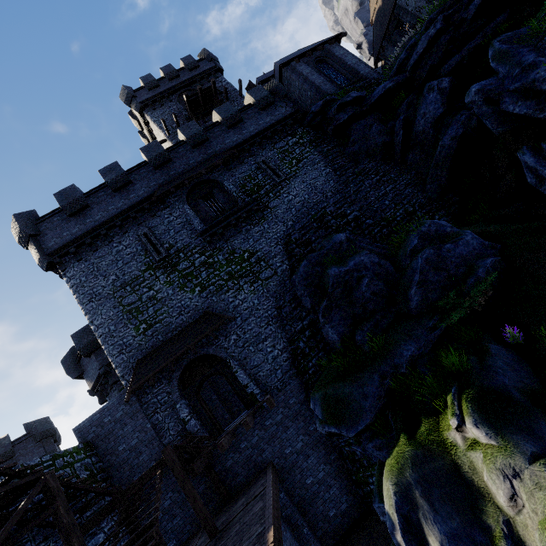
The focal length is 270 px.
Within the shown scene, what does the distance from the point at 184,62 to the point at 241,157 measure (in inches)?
780

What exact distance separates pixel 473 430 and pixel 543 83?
505 inches

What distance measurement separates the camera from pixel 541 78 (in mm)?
10320

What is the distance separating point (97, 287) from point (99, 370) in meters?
6.39

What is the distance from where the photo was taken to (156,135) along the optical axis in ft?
99.9

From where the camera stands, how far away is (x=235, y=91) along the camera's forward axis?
2991 centimetres

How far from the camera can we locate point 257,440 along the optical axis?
13.0 m

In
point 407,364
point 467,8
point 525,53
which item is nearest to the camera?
point 407,364

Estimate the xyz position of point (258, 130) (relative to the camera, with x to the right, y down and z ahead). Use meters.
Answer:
(-1.08, -10.37, 19.81)

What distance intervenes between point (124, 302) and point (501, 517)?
16.7m

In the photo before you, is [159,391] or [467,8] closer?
[159,391]

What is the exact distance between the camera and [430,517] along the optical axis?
6.04 meters

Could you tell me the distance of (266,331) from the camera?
14953 millimetres

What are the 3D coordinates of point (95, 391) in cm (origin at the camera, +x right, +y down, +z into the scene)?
(-1281, 851, 1966)

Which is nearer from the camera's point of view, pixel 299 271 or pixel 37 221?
pixel 299 271

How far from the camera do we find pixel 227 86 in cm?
3019

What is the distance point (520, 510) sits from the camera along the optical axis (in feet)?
17.8

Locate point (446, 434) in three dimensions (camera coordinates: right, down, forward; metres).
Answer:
(4.41, 4.11, 6.93)

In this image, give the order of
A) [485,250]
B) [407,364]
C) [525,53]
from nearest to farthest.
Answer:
1. [407,364]
2. [485,250]
3. [525,53]

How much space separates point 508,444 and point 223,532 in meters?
9.17

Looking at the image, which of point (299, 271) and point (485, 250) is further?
point (299, 271)

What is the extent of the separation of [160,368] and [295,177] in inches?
567

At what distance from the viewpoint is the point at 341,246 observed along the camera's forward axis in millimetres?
13938
